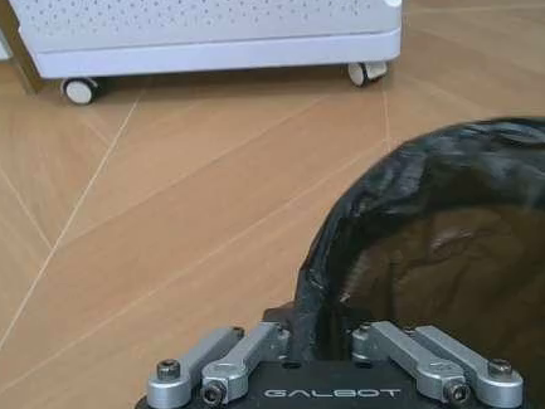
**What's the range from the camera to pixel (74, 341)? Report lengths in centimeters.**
49.7 cm

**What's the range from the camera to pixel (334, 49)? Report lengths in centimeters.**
70.0 cm

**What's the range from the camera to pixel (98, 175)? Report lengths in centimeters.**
68.8 cm

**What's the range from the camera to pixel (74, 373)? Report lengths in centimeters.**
47.2 cm

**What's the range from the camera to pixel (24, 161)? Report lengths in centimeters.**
73.1 cm

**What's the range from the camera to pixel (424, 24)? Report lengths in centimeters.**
89.4 cm

